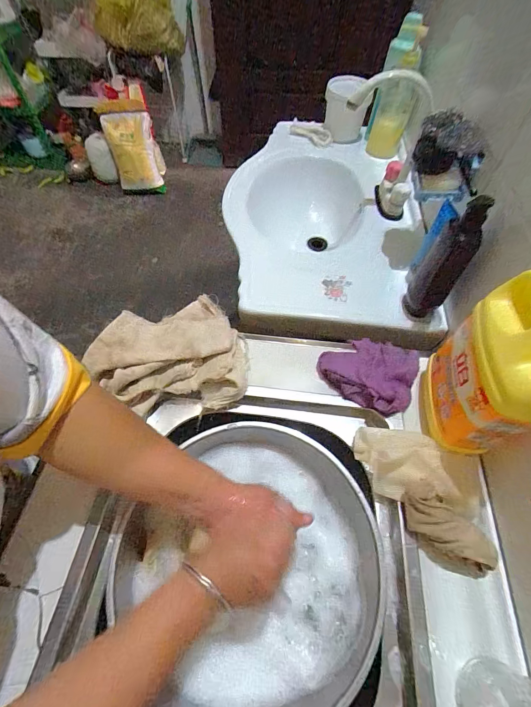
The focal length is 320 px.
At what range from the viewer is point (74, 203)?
78.28 inches

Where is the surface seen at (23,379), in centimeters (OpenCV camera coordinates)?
(-19.4, 2.1, 25.5)

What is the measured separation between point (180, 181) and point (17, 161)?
41.44 inches

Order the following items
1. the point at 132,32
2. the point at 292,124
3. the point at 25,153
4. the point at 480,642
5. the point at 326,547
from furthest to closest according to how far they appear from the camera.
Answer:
the point at 25,153, the point at 132,32, the point at 292,124, the point at 326,547, the point at 480,642

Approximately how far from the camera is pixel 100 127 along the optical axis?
190.2cm

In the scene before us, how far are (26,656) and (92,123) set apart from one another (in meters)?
2.506

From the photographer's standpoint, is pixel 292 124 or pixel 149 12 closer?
pixel 292 124

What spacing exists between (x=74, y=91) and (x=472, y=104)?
2.311 metres

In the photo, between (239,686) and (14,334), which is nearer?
(14,334)

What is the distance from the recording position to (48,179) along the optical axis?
207.3cm

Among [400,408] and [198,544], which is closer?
[198,544]

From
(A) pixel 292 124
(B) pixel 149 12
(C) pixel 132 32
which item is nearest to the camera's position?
(A) pixel 292 124

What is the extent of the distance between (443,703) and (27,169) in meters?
2.997

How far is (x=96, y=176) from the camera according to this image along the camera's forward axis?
6.788 ft

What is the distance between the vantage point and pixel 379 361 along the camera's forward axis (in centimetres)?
49.9

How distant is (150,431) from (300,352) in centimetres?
26.7

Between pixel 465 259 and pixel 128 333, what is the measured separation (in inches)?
20.21

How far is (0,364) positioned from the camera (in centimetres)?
23.9

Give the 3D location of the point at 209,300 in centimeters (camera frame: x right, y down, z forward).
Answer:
(-9.4, -8.9, 53.5)

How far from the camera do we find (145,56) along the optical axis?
5.891 ft

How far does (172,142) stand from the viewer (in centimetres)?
223.3

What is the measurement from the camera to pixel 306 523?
0.380m

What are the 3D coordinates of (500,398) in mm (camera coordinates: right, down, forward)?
(233, 44, 315)
